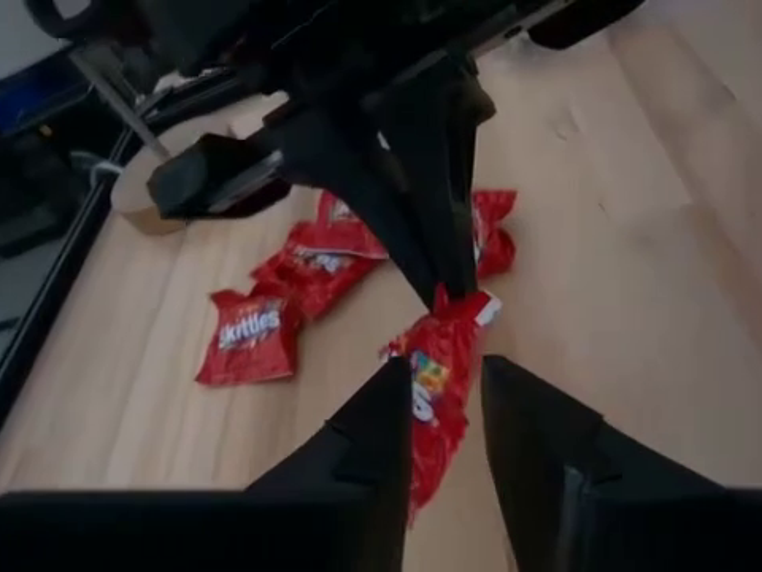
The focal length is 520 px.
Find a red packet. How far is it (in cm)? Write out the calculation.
Location: (253, 347)
Opposite edges: (245, 381), (255, 288)
Span in pixels = √((255 − 245)² + (381 − 288)²) = 94 px
Physical span ≈ 6.3 cm
Depth = focal length × physical span ÷ span in pixels = 520 × 6.3 ÷ 94 = 34.9 cm
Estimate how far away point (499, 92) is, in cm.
42.5
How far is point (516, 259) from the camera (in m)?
0.312
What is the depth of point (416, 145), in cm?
16.4
